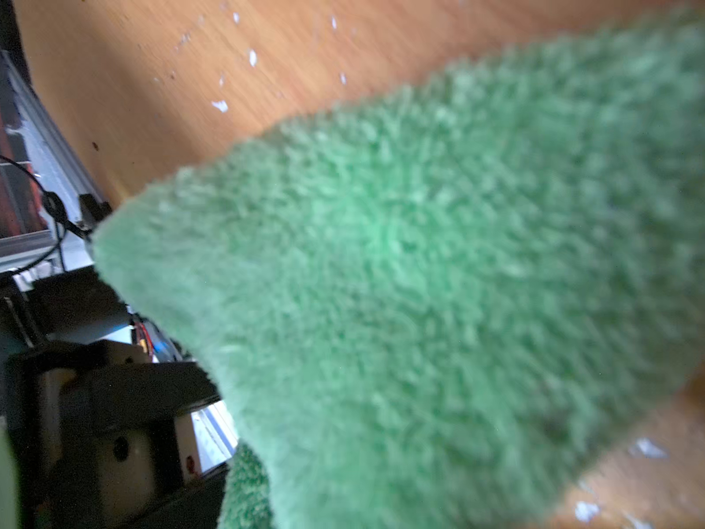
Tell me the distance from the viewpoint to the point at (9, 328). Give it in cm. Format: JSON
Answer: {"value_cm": 21.6}
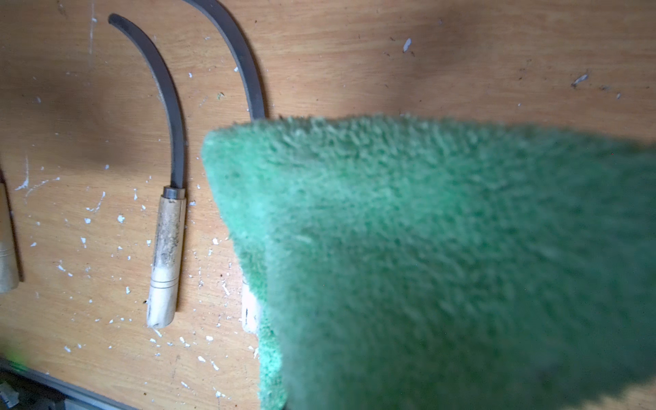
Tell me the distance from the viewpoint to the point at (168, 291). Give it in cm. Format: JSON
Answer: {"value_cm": 23.0}
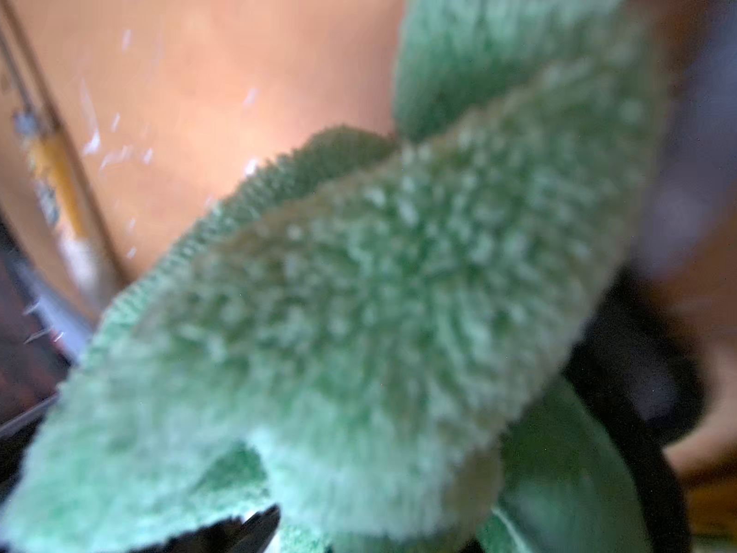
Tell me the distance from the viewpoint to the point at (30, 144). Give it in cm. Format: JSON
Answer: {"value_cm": 20.3}
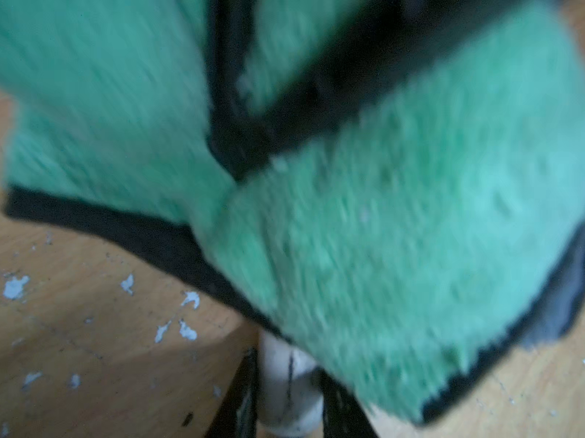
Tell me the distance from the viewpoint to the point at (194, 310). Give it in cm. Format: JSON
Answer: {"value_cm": 9.8}
